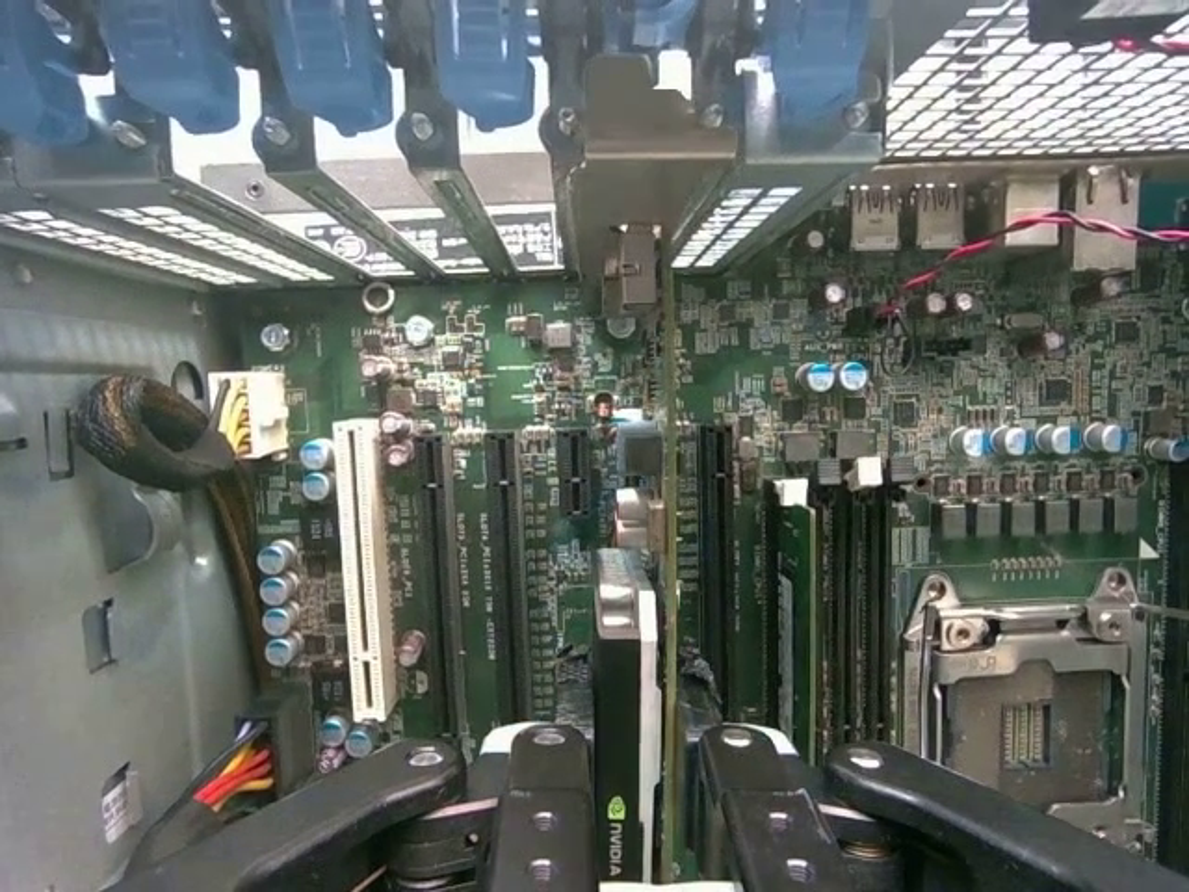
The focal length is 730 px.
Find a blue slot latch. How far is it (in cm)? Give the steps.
Position in the image: (485, 56)
Edges: (436, 67), (529, 62)
Size in pixels = √((529 - 436)² + (67 - 62)²) = 93 px
Real size ≈ 1.2 cm
Distance from the camera = focal length × real size / size in pixels = 730 × 1.2 / 93 = 9.4 cm
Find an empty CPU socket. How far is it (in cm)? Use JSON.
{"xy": [1022, 697], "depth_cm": 22.2}
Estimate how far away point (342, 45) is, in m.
0.09
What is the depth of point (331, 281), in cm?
20.2
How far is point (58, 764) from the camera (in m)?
0.14
